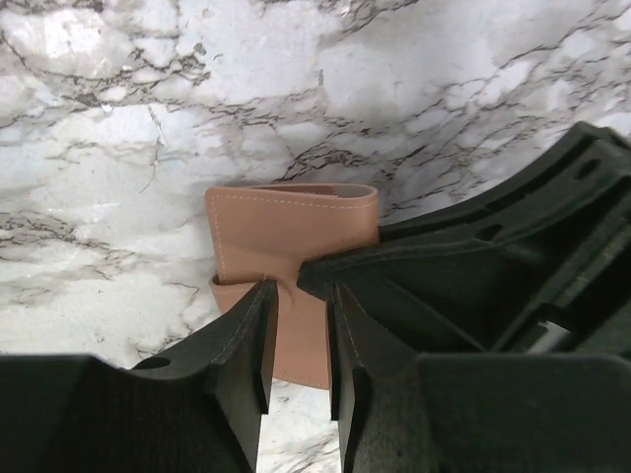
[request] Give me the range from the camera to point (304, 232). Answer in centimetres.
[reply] 16.3 centimetres
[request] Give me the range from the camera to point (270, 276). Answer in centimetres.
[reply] 17.8 centimetres
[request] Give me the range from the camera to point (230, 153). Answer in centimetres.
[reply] 17.5 centimetres
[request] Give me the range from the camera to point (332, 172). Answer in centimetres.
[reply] 19.5 centimetres
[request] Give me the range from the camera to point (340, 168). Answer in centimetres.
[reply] 19.5 centimetres
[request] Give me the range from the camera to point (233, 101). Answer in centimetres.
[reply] 16.5 centimetres
